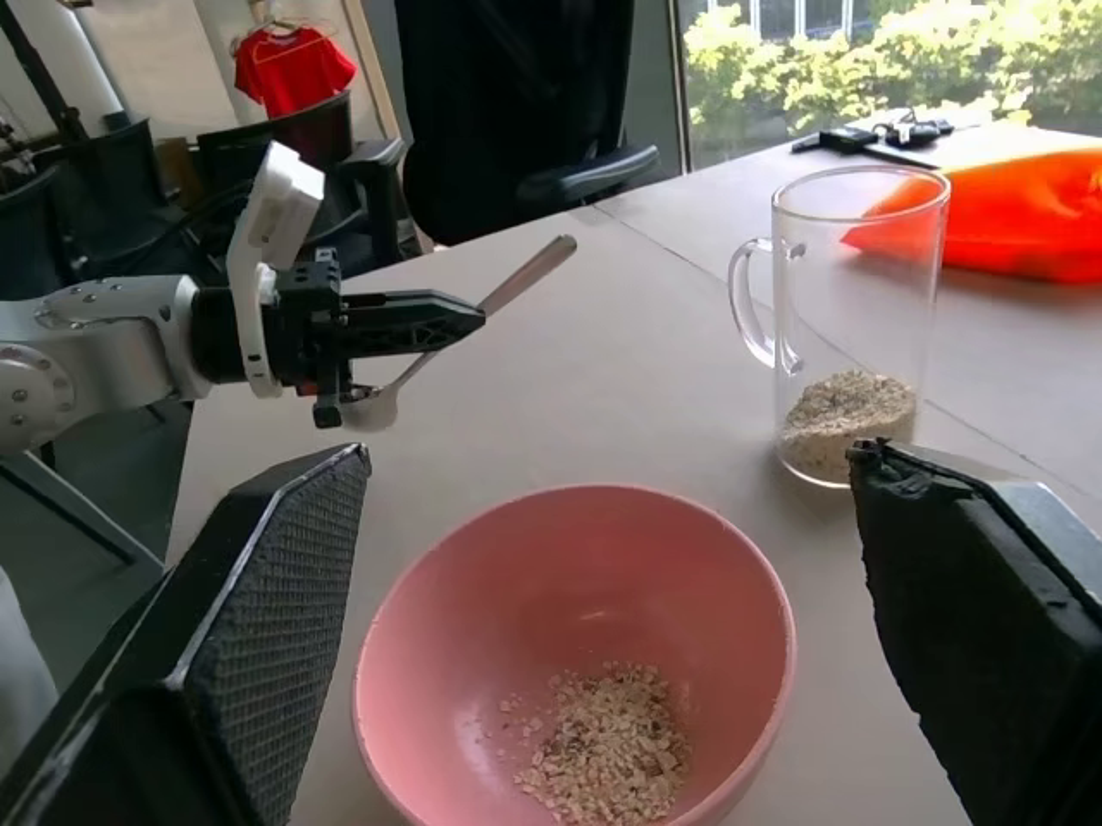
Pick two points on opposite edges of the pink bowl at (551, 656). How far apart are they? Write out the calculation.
Physical size ~ 12.6 cm
Edges: (360, 656), (794, 656)
Size in the image = 794 - 360 = 434 px
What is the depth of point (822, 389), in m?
0.302
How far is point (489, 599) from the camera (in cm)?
24.7
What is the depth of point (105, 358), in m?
0.296
